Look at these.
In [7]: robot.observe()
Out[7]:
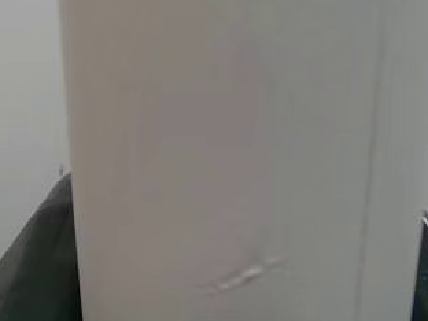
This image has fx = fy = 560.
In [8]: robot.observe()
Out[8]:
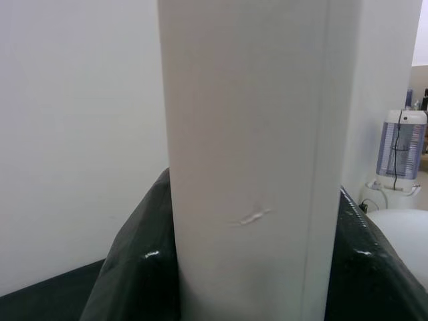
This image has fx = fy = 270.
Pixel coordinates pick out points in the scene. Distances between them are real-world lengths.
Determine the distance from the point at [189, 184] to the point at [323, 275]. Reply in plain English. Roughly 3.6 cm in a straight line.
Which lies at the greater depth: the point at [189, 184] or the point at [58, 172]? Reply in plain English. Probably the point at [58, 172].
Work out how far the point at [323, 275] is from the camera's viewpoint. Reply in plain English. 6.0 cm, roughly.
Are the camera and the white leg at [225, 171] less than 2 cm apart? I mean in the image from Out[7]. no
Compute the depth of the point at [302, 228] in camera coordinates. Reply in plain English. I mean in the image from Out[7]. It's roughly 5.6 cm from the lens.
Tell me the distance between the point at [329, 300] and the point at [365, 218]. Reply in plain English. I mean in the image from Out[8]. They're about 2.1 cm apart.
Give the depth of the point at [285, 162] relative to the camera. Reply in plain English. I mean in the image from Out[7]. About 5.5 cm from the camera.
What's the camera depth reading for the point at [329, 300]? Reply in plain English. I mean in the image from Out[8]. It's about 6.2 cm away.
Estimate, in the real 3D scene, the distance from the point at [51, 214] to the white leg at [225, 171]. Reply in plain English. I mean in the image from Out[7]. Approximately 2.7 cm.
